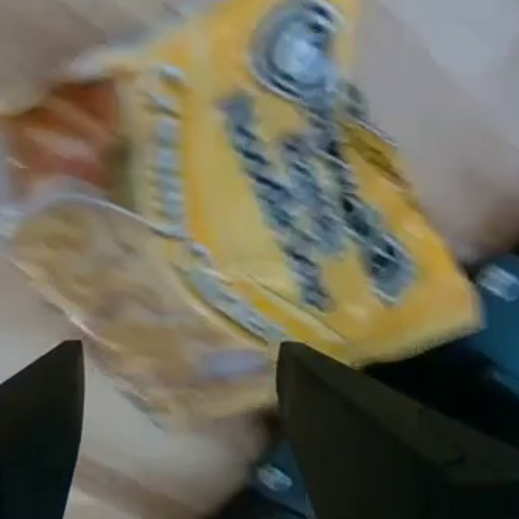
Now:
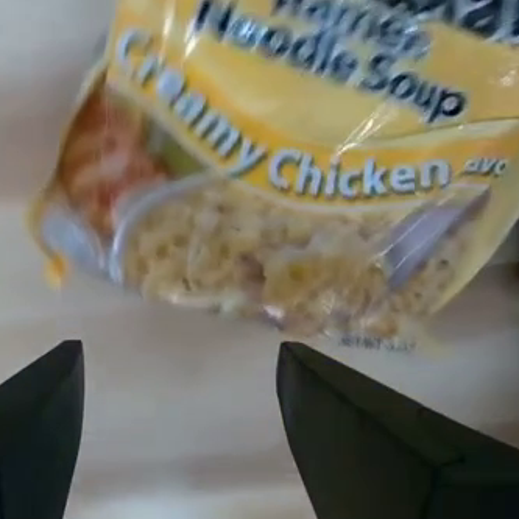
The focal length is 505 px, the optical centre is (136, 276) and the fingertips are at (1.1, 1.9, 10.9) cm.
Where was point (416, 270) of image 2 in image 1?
[214, 383]
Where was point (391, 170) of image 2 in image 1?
[255, 313]
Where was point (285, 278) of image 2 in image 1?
[129, 329]
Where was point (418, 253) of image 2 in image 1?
[225, 373]
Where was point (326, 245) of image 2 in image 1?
[175, 326]
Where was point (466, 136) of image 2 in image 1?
[313, 327]
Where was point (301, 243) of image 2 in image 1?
[160, 313]
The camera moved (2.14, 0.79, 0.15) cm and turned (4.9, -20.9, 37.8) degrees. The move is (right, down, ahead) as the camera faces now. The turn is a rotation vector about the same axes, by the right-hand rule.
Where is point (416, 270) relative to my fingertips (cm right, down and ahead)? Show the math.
In image 1: (214, 383)
Lens distortion: small
Without the rotation = (214, 383) rotated by (-4.9, 20.9, -37.8) degrees = (491, 297)
Shift in x = 491 - 416 = 75 px
Pixels from centre = 491 - 136 = 355 px
Depth = (focal length · move right - pixels from centre · move ahead) / shift = (505 · 2.14 - 355 · 0.15) / 75 = (1080.7 - 53.25) / 75 = 1027.45 / 75 = 13.7 cm
Right of the camera = (x - centre x) · depth / focal length = (416 - 136) · 13.7 / 505 = 7.6 cm
Down from the camera = (y - centre y) · depth / focal length = (270 - 276) · 13.7 / 505 = -0.2 cm
Offset = (right, down, depth) - fingertips = (7.6, -0.2, 13.7) - (1.1, 1.9, 10.9) = (6.5, -2.1, 2.8) cm
Would closing now pinch that exact spot? no
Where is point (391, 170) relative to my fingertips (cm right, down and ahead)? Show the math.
In image 1: (255, 313)
Lens distortion: small
Without the rotation = (255, 313) rotated by (-4.9, 20.9, -37.8) degrees = (477, 202)
Shift in x = 477 - 391 = 86 px
Pixels from centre = 477 - 136 = 341 px
Depth = (focal length · move right - pixels from centre · move ahead) / shift = (505 · 2.14 - 341 · 0.15) / 86 = (1080.7 - 51.15) / 86 = 1029.55 / 86 = 12.0 cm
Right of the camera = (x - centre x) · depth / focal length = (391 - 136) · 12.0 / 505 = 6.1 cm
Down from the camera = (y - centre y) · depth / focal length = (170 - 276) · 12.0 / 505 = -2.5 cm
Offset = (right, down, depth) - fingertips = (6.1, -2.5, 12.0) - (1.1, 1.9, 10.9) = (5.0, -4.4, 1.1) cm
Would closing now pinch that exact spot? no
